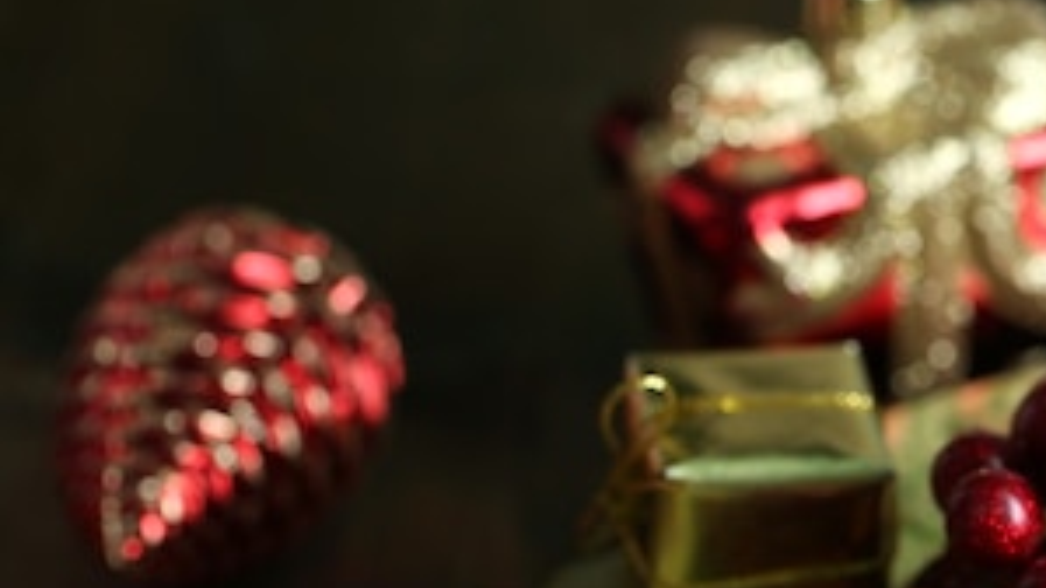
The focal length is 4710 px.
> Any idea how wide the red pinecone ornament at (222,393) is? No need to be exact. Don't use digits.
Two inches.
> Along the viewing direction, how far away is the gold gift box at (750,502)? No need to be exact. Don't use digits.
Twenty-seven inches.
